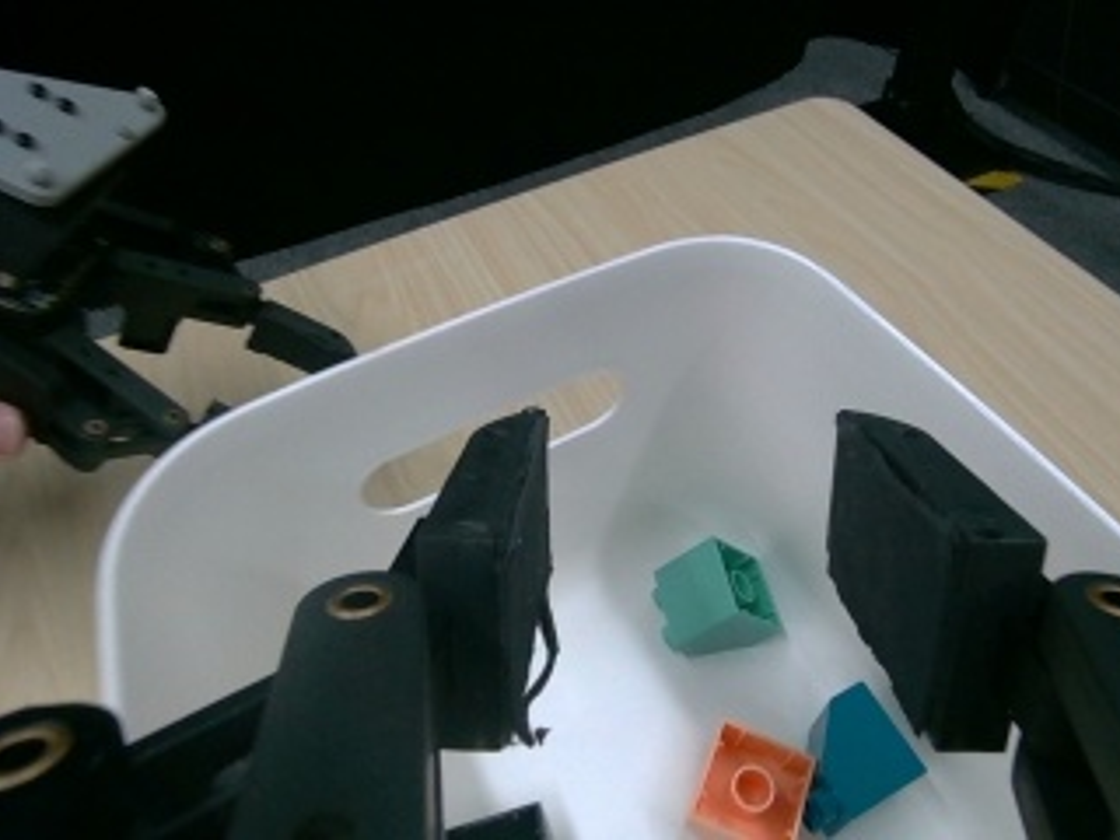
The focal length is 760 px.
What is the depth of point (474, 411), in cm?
21.2
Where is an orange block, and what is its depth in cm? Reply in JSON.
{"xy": [750, 782], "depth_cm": 23.6}
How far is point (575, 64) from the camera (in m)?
1.00
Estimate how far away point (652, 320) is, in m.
0.22
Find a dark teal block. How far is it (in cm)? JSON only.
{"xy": [855, 750], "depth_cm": 23.1}
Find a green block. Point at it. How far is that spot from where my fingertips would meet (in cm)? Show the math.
Where the fingertips would meet: pixel (685, 463), depth: about 11.2 cm
Green block: pixel (719, 593), depth: about 26.5 cm
Forward = object depth - fingertip depth = 26.5 - 11.2 = 15.3 cm
Right of the fingertips: about 2.4 cm
Down from the fingertips: about 5.4 cm
Distance = sqrt(forward^2 + right^2 + down^2) = sqrt(15.3^2 + 2.4^2 + 5.4^2) = 16.4 cm
